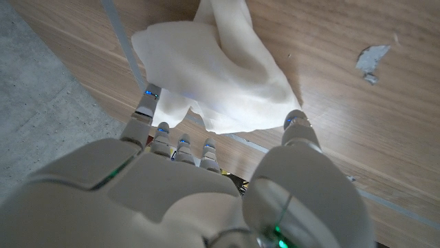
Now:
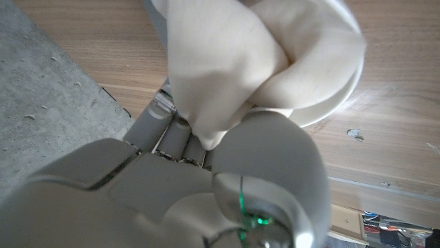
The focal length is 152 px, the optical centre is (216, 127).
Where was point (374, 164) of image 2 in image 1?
[358, 146]
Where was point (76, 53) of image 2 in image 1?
out of view
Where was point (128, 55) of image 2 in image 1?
out of view
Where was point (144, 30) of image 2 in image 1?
out of view
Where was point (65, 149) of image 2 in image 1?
out of view
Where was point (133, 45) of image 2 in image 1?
out of view
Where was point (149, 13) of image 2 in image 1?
out of view
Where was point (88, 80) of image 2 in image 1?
out of view
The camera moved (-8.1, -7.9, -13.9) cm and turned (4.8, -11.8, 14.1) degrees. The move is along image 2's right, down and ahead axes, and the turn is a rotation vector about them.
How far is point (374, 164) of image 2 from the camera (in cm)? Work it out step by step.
Match in image 1: (358, 146)
Lens distortion: small
Without the rotation = (358, 146) rotated by (-4.8, 11.8, -14.1) degrees = (435, 116)
Parallax in x = 435 − 374 = 61 px
Pixels from centre = 435 − 216 = 219 px
Depth = (focal length × move right − pixels from centre × move ahead) / parallax = (152 × (-8.1) − 219 × (-13.9)) / 61 = (-1231.2 − (-3044.1)) / 61 = 1812.9 / 61 = 29.7 cm
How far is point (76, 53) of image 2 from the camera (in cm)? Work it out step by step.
Match in image 1: out of view, so can't triangulate
Estimated depth ≈ 26.6 cm
